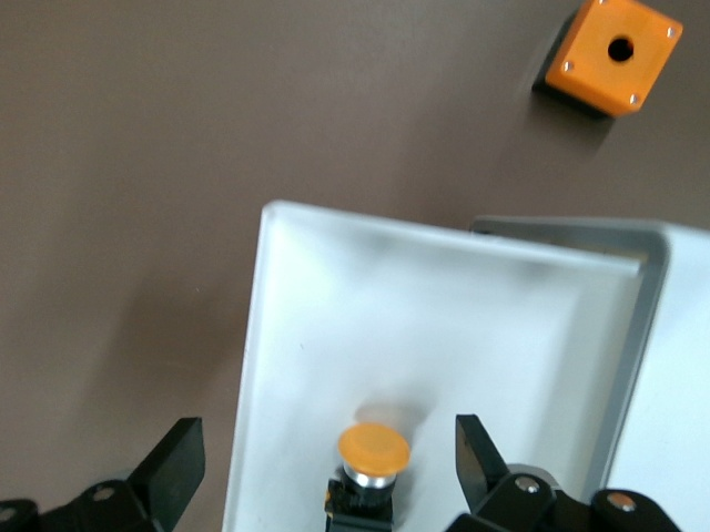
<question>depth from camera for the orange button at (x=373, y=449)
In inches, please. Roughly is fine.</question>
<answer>9 inches</answer>
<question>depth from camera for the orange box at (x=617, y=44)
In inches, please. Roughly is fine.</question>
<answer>14 inches</answer>
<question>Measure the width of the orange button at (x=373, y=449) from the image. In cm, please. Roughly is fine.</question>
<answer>4 centimeters</answer>
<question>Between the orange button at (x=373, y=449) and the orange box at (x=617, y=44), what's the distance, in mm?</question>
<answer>379 millimeters</answer>
